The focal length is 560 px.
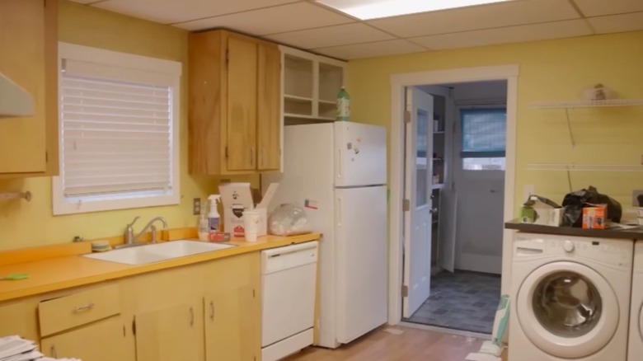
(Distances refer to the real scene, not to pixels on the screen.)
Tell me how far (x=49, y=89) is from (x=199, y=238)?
1366 mm

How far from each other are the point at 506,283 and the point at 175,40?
9.49 feet

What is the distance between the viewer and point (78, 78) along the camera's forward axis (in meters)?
3.05

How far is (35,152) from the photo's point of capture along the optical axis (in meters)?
2.57

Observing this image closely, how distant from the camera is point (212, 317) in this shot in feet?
10.3

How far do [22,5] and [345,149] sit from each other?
2157mm

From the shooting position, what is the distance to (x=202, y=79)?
3.58 meters

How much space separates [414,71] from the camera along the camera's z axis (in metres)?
4.47

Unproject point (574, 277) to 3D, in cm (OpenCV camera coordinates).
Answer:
(156, 60, 343)

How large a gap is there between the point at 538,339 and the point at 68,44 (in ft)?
10.6

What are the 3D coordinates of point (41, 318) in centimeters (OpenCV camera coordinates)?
(-116, 57, 230)

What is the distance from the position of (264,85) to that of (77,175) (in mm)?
1372

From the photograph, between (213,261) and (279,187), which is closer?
(213,261)

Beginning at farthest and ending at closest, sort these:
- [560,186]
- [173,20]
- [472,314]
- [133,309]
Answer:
[472,314] → [560,186] → [173,20] → [133,309]

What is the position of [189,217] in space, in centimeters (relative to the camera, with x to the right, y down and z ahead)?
(-89, 25, 372)

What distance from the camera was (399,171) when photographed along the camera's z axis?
4582 millimetres

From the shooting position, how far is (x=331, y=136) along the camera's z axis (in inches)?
154

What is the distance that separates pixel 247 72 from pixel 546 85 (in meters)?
2.12

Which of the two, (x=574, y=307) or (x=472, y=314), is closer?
(x=574, y=307)

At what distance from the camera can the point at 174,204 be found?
11.8 feet

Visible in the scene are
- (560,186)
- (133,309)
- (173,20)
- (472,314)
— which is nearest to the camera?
(133,309)

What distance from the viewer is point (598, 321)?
3301mm
